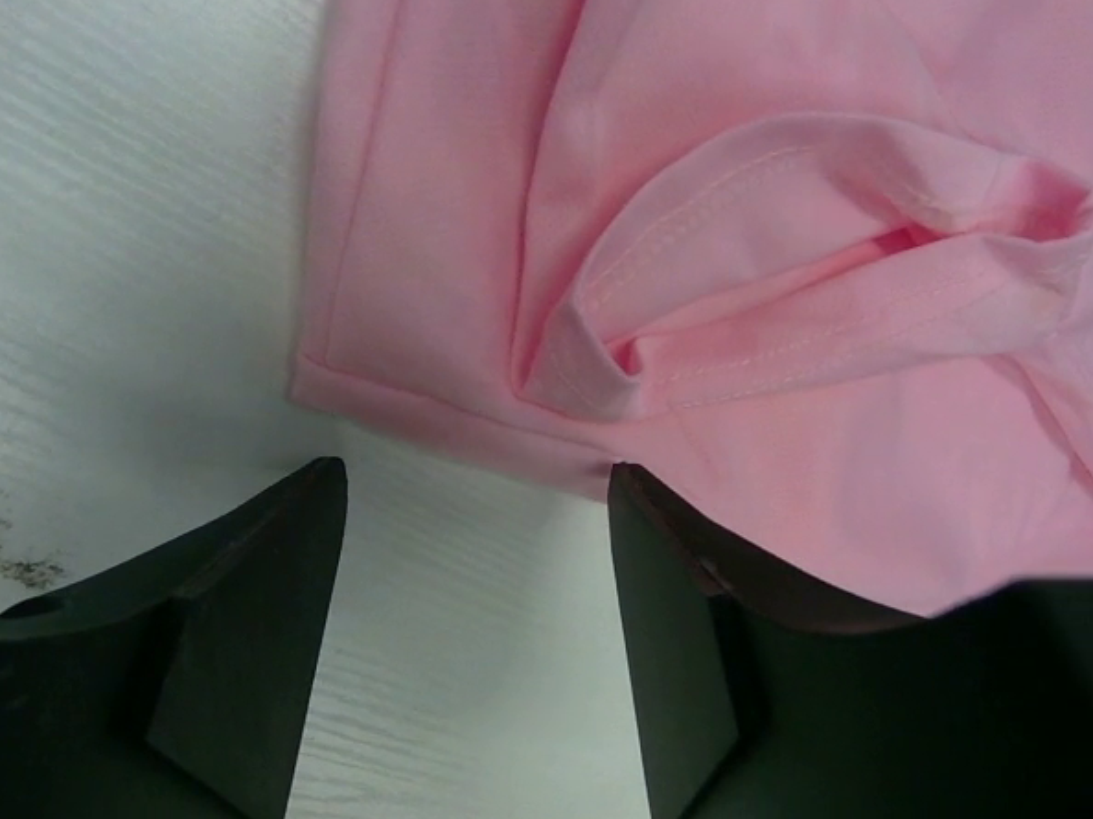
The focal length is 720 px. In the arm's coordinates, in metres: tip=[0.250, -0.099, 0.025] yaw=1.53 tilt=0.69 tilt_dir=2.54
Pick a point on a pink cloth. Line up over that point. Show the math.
Pink cloth: pixel (725, 216)
Where the gripper would land: (459, 460)
Gap right in the picture: about 0.054 m
Gap up in the picture: about 0.051 m
Picture right, in the arm's axes = (cos(yaw), sin(yaw)) = (cos(1.53), sin(1.53)) = (0.041, 0.999)
Picture up, in the arm's axes = (-sin(yaw), cos(yaw)) = (-0.999, 0.041)
Move = gap right * picture right + gap up * picture up = 0.054 * (0.041, 0.999) + 0.051 * (-0.999, 0.041) = (-0.049, 0.056) m
New position = tip + move = (0.250, -0.099) + (-0.049, 0.056) = (0.201, -0.043) m
Distance to move = sqrt((-0.049)^2 + 0.056^2) = 0.074 m
Already lined up (within 0.02 m)? 0.074 >= 0.02, so no
